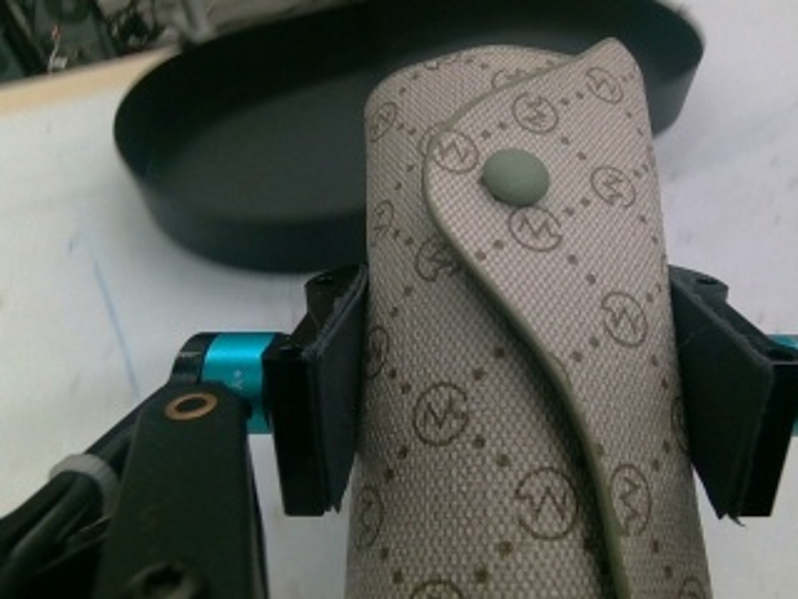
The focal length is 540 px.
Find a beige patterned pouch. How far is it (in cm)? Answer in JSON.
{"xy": [524, 495], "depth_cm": 7.2}
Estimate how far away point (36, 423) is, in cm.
16.8
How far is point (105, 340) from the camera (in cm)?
18.9
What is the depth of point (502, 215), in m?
0.085
